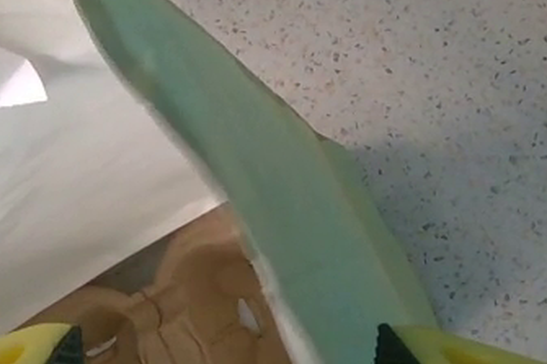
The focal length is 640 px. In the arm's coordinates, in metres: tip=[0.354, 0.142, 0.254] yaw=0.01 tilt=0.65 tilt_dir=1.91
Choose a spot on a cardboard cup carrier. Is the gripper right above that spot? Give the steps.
Cardboard cup carrier: pixel (177, 350)
Spot straight below the gripper: (333, 240)
Offset right in the image ≈ -0.074 m
Offset up in the image ≈ -0.051 m
Image right, in the arm's axes = (cos(yaw), sin(yaw)) = (cos(0.01), sin(0.01)) = (1.000, 0.010)
Image up, in the arm's axes = (-sin(yaw), cos(yaw)) = (-0.010, 1.000)
Move = offset right · image right + offset up · image up = -0.074 · (1.000, 0.010) + (-0.051) · (-0.010, 1.000) = (-0.073, -0.052) m
Target = tip + move = (0.354, 0.142) + (-0.073, -0.052) = (0.281, 0.090) m
Distance to move = √((-0.073)² + (-0.052)²) = 0.090 m
Lined up (within 0.02 m)? 0.090 ≥ 0.02, so no
